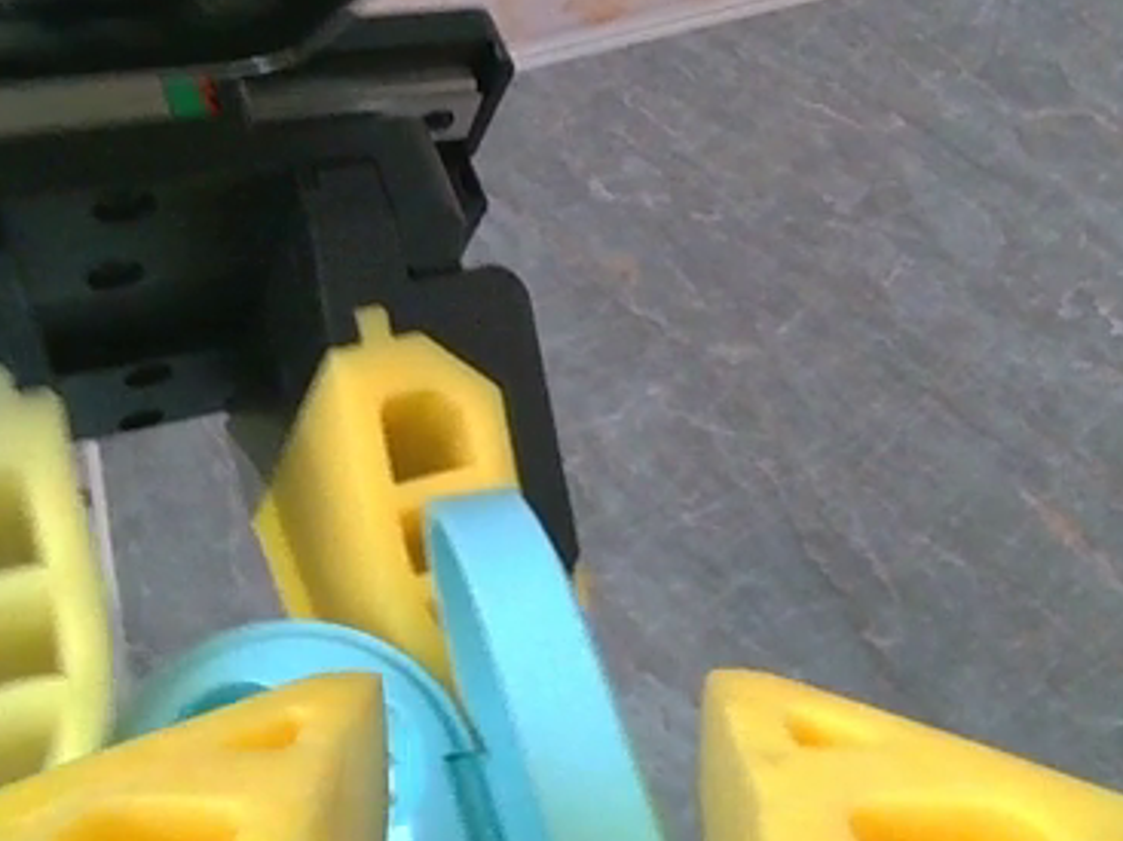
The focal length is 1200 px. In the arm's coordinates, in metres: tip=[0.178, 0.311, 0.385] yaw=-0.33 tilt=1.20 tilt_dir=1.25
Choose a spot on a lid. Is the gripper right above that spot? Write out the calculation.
Lid: pixel (546, 747)
Spot straight below the gripper: (546, 727)
Error right in the image ~ 0.001 m
Error up in the image ~ -0.002 m
Image right, in the arm's axes = (cos(yaw), sin(yaw)) = (cos(-0.33), sin(-0.33)) = (0.946, -0.324)
Image up, in the arm's axes = (-sin(yaw), cos(yaw)) = (0.324, 0.946)
Move = error right * image right + error up * image up = 0.001 * (0.946, -0.324) + (-0.002) * (0.324, 0.946) = (0.000, -0.002) m
Target = tip + move = (0.178, 0.311) + (0.000, -0.002) = (0.178, 0.309) m
Length of the move = sqrt(0.000**2 + (-0.002)**2) = 0.002 m
Lined up (within 0.02 m)? 0.002 < 0.02, so yes
